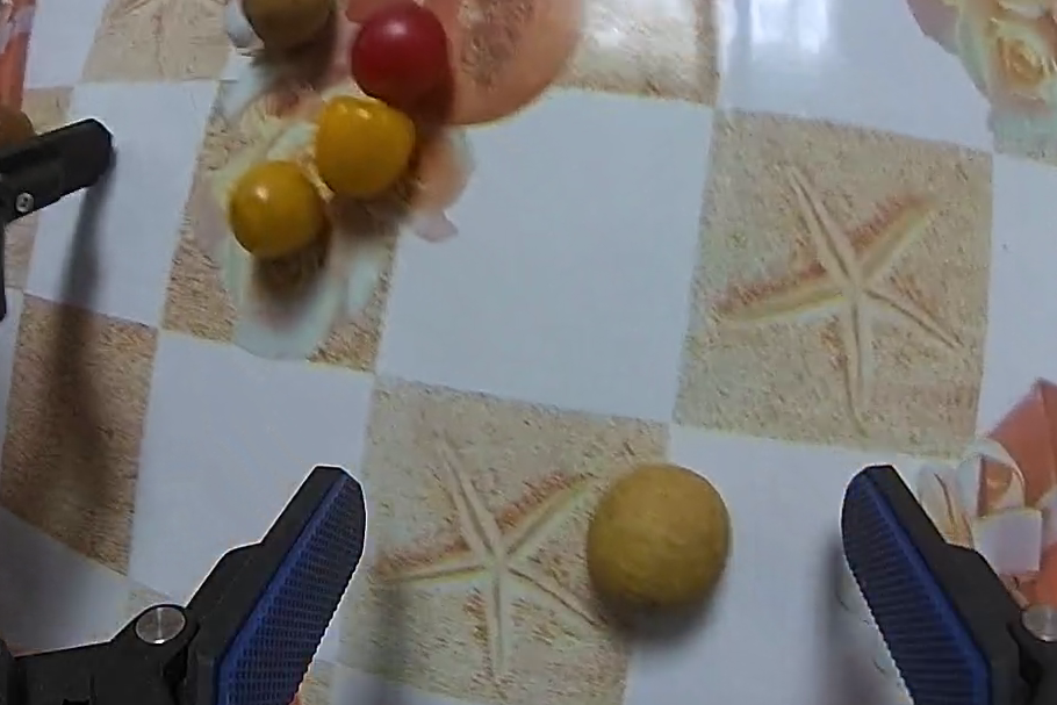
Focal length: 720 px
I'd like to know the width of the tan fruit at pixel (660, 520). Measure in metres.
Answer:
I'd say 0.025m.
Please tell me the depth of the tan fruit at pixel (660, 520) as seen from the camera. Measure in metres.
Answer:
Depth: 0.117m.
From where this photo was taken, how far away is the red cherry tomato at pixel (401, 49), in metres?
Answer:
About 0.139m.
